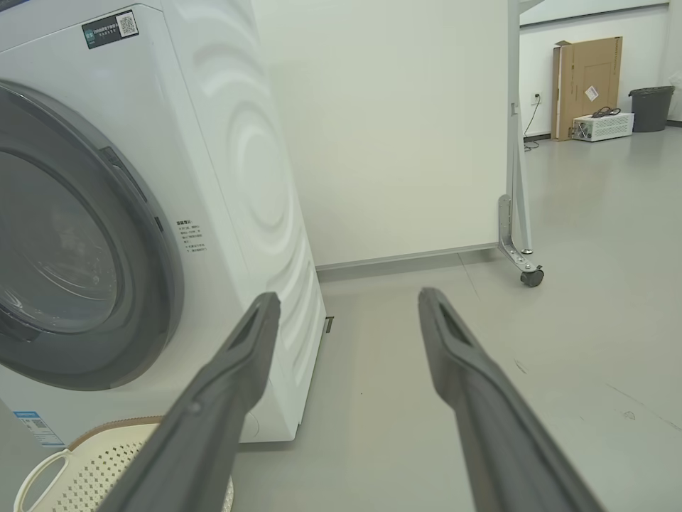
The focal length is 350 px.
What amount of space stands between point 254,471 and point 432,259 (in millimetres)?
843

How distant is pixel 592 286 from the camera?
2.904 feet

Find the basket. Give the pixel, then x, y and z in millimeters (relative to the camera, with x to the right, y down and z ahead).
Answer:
(103,462), at (-408, 355, 593)

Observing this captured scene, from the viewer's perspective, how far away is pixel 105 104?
40.6 cm

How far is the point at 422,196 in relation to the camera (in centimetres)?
103.7

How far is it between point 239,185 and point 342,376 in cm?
47.9

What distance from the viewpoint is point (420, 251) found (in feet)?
3.639

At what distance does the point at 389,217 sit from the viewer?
1.071 m

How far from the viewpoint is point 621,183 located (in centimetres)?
151.1

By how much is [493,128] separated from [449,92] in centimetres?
16.1

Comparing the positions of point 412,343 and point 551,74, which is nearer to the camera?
point 412,343

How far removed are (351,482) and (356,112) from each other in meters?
0.857

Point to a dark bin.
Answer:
(650, 107)

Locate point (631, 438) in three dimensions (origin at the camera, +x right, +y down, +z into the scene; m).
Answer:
(0.458, 0.288, 0.518)

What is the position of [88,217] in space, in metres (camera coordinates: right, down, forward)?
(-0.337, -0.052, 0.468)

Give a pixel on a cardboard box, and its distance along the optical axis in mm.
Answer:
(590,86), 2267 mm

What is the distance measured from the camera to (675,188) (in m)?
1.347

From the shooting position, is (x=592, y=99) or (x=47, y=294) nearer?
(x=47, y=294)

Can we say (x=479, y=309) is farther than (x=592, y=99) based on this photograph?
No

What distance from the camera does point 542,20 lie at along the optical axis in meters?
2.419
